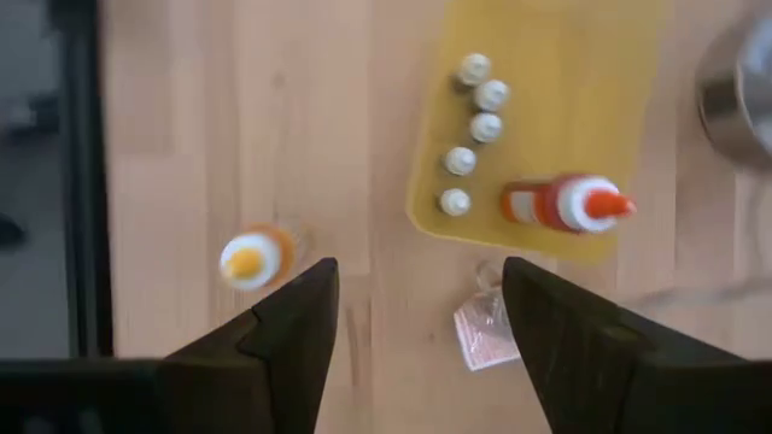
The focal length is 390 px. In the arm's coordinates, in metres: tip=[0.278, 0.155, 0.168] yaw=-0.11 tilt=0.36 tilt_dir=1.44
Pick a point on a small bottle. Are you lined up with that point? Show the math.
Small bottle: at (574, 204)
Spot straight below the gripper: (399, 244)
Error right in the picture ≈ 0.085 m
Error up in the picture ≈ 0.026 m
Picture right, in the arm's axes = (cos(yaw), sin(yaw)) = (cos(-0.11), sin(-0.11)) = (0.994, -0.110)
Picture up, in the arm's axes = (-sin(yaw), cos(yaw)) = (0.110, 0.994)
Move = error right × picture right + error up × picture up = 0.085 × (0.994, -0.110) + 0.026 × (0.110, 0.994) = (0.087, 0.016) m
Target = tip + move = (0.278, 0.155) + (0.087, 0.016) = (0.365, 0.171) m
Length of the move = √(0.087² + 0.016²) = 0.088 m
Lined up (within 0.02 m)? 0.088 ≥ 0.02, so no
